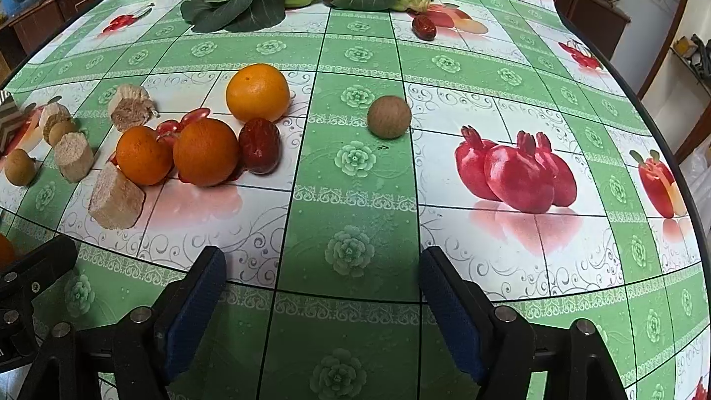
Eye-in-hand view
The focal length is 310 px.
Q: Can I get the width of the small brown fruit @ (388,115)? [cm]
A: About 2.3 cm
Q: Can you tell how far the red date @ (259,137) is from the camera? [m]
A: About 0.139 m
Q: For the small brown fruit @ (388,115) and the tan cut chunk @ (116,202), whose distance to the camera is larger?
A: The small brown fruit
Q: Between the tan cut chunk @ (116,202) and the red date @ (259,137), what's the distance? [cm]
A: About 7.6 cm
